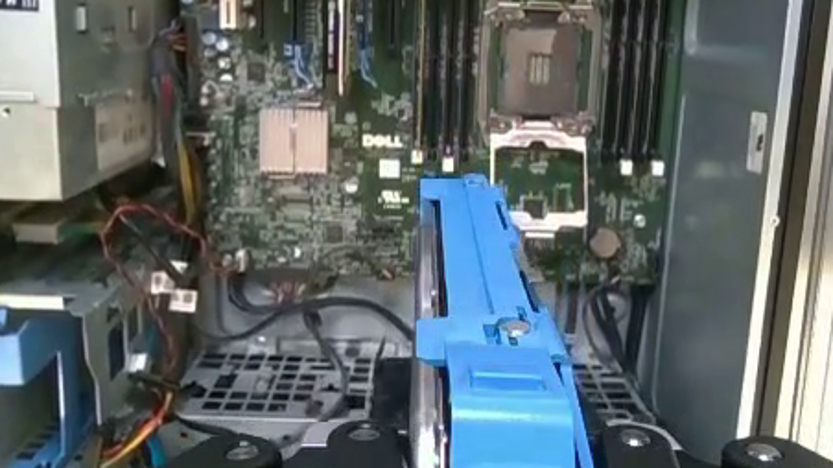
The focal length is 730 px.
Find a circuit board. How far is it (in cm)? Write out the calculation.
Location: (410, 0)
Opposite edges: (192, 44), (675, 44)
Apparent size = 675 - 192 = 483 px
Real size ~ 31.4 cm
Depth = focal length * real size / apparent size = 730 * 31.4 / 483 = 47.5 cm
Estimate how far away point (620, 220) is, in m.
0.503
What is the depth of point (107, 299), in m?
0.387
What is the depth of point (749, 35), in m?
0.390
